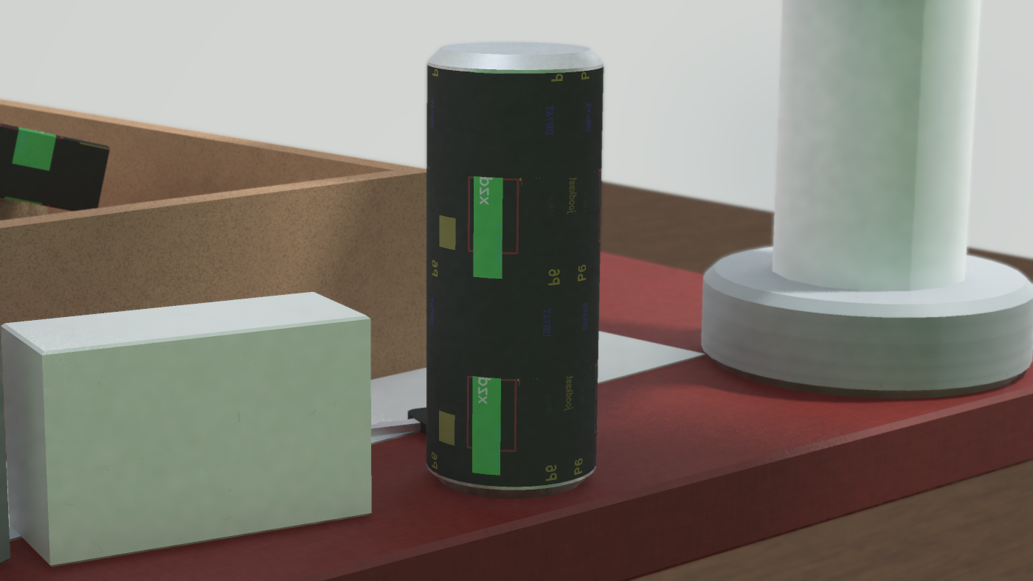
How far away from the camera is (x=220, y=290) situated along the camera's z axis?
0.686 metres

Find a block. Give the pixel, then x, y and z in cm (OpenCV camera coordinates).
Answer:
(185,424), at (-9.1, 3.7, 55.1)

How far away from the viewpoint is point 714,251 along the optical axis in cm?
569.1

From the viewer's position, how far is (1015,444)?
2.430ft

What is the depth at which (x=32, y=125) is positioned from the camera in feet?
3.039

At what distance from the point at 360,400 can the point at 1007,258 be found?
207.15 inches

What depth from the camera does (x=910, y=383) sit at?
0.721 meters

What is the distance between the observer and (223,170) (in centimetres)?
82.6

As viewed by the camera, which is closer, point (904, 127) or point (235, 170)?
point (904, 127)

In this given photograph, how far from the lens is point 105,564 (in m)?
0.545

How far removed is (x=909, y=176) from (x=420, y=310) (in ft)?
0.616

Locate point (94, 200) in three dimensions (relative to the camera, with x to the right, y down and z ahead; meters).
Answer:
(-0.161, -0.034, 0.763)

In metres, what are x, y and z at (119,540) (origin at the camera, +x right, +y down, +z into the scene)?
(-0.109, 0.069, 0.547)

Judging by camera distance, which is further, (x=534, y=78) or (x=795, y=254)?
(x=795, y=254)

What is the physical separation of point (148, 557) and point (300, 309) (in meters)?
0.084

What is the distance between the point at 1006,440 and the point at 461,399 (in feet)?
0.791

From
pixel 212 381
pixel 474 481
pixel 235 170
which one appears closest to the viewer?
pixel 212 381

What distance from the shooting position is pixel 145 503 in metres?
0.549
